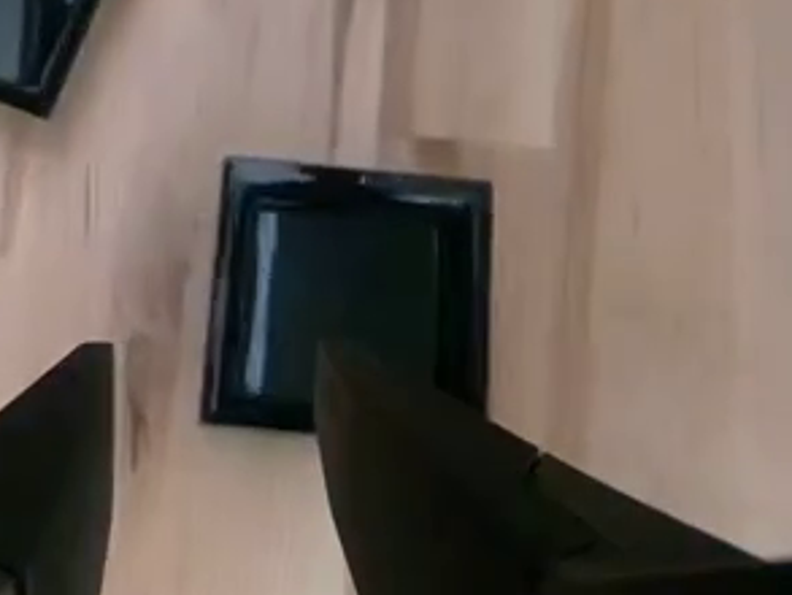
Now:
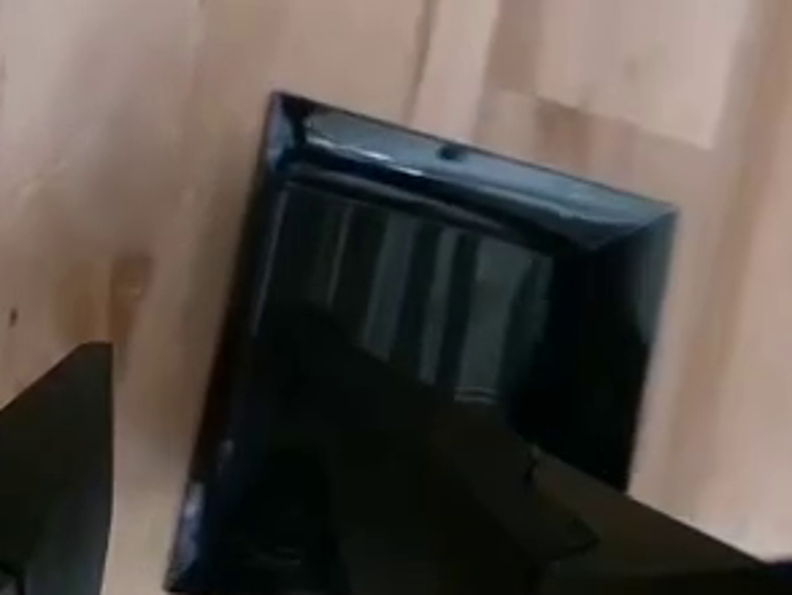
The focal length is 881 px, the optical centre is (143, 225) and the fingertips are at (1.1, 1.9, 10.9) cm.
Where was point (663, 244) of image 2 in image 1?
[489, 207]
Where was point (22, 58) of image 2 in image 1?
[105, 167]
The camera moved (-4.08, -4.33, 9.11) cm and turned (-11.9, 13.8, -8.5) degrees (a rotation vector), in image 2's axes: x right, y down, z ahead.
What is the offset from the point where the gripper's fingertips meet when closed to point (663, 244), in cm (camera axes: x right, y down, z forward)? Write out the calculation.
Match in image 1: (489, 207)
Lens distortion: small
Without the rotation = (489, 207) rotated by (11.9, -13.8, 8.5) degrees = (278, 62)
Shift in x = 278 − 663 = -385 px
Pixels from centre = 278 − 143 = 135 px
Depth = (focal length × move right − pixels from centre × move ahead) ÷ shift = (881 × (-4.08) − 135 × 9.11) ÷ (-385) = (-3594.48 − 1229.85) ÷ (-385) = -4824.33 ÷ (-385) = 12.5 cm
Right of the camera = (x − centre x) × depth ÷ focal length = (663 − 143) × 12.5 ÷ 881 = 7.4 cm
Down from the camera = (y − centre y) × depth ÷ focal length = (244 − 225) × 12.5 ÷ 881 = 0.3 cm
Offset = (right, down, depth) − fingertips = (7.4, 0.3, 12.5) − (1.1, 1.9, 10.9) = (6.3, -1.6, 1.6) cm
Between the fingers? no
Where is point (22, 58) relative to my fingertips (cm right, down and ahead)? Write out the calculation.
Match in image 1: (105, 167)
Lens distortion: small
Without the rotation = (105, 167) rotated by (11.9, -13.8, 8.5) degrees = (-96, -51)
Shift in x = -96 − 22 = -118 px
Pixels from centre = -96 − 143 = -239 px
Depth = (focal length × move right − pixels from centre × move ahead) ÷ shift = (881 × (-4.08) − (-239) × 9.11) ÷ (-118) = (-3594.48 − (-2177.29)) ÷ (-118) = -1417.19 ÷ (-118) = 12.0 cm
Right of the camera = (x − centre x) × depth ÷ focal length = (22 − 143) × 12.0 ÷ 881 = -1.6 cm
Down from the camera = (y − centre y) × depth ÷ focal length = (58 − 225) × 12.0 ÷ 881 = -2.3 cm
Offset = (right, down, depth) − fingertips = (-1.6, -2.3, 12.0) − (1.1, 1.9, 10.9) = (-2.7, -4.2, 1.1) cm
Between the fingers? no
